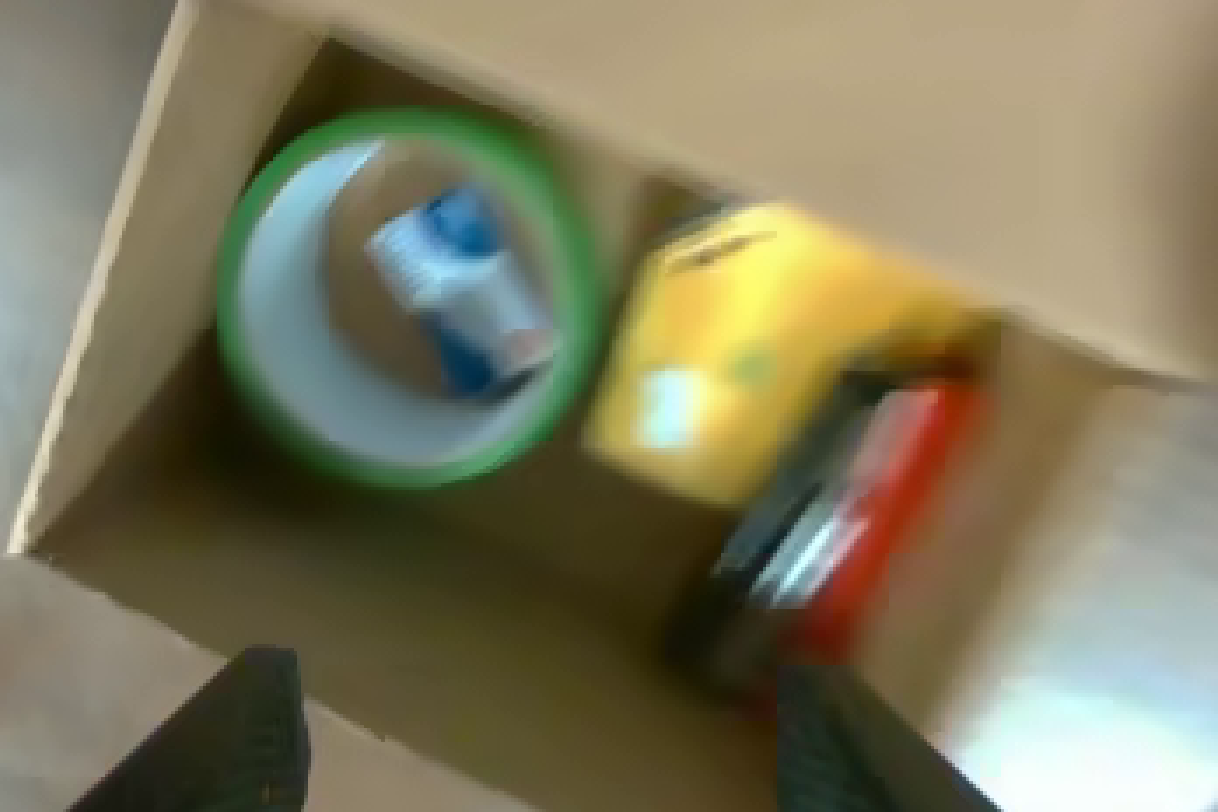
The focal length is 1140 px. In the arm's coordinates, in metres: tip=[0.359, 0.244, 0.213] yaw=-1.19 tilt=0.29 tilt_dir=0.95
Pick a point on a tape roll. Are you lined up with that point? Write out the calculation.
Tape roll: pixel (393, 439)
Where the gripper would land: (673, 282)
Offset right in the picture ≈ -0.068 m
Offset up in the picture ≈ -0.040 m
Picture right, in the arm's axes = (cos(yaw), sin(yaw)) = (cos(-1.19), sin(-1.19)) = (0.372, -0.928)
Picture up, in the arm's axes = (-sin(yaw), cos(yaw)) = (0.928, 0.372)
Move = offset right × picture right + offset up × picture up = -0.068 × (0.372, -0.928) + (-0.040) × (0.928, 0.372) = (-0.062, 0.048) m
New position = tip + move = (0.359, 0.244) + (-0.062, 0.048) = (0.297, 0.292) m
Distance to move = √((-0.062)² + 0.048²) = 0.078 m
Lined up (within 0.02 m)? 0.078 ≥ 0.02, so no
